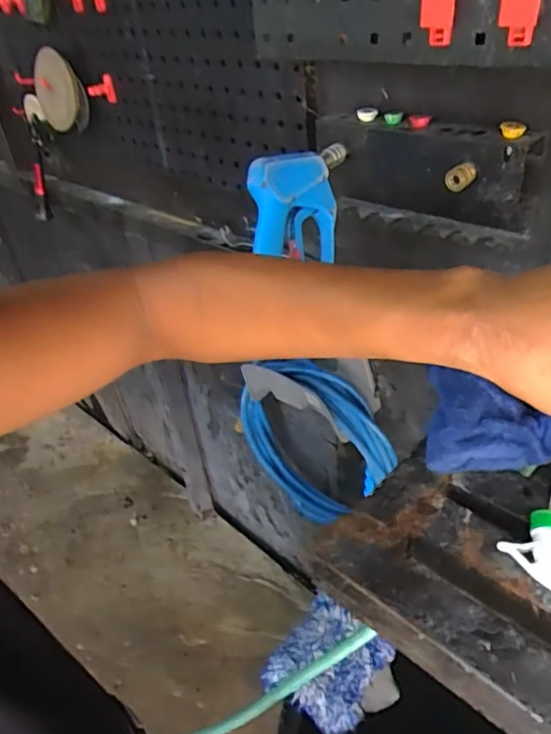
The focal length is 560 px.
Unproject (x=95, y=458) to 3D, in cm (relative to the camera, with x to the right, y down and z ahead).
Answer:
(-75.2, 38.0, 234.8)

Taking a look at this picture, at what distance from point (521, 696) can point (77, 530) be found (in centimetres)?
187.6

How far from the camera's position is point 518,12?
46.3cm

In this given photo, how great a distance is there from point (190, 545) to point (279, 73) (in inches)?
59.31

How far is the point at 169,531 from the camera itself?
1.94 meters

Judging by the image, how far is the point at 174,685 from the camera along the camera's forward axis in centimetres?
155.5

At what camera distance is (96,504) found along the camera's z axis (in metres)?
2.10

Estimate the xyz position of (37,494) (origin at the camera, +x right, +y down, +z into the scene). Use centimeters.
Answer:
(-92.4, 49.6, 218.4)

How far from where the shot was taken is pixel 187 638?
1.65 metres

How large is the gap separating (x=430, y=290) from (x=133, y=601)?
174.5 centimetres

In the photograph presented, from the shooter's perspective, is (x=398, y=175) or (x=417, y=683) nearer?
(x=398, y=175)

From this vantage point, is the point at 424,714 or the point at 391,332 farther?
the point at 424,714

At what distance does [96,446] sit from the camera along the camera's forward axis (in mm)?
2378

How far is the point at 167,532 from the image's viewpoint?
1.94 meters

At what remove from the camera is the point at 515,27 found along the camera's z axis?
472 millimetres

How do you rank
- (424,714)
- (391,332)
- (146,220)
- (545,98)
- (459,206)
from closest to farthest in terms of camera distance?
1. (391,332)
2. (545,98)
3. (459,206)
4. (424,714)
5. (146,220)

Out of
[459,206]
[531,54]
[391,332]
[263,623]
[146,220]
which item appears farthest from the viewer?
[263,623]

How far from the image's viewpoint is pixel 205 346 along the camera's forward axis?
39.6 centimetres

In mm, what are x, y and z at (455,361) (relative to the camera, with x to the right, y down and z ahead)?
(93, -3, 292)

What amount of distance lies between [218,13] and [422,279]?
708mm

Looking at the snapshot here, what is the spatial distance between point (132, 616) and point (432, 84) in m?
1.64

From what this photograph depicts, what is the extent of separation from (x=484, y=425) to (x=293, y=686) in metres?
0.50

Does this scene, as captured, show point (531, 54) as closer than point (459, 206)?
Yes
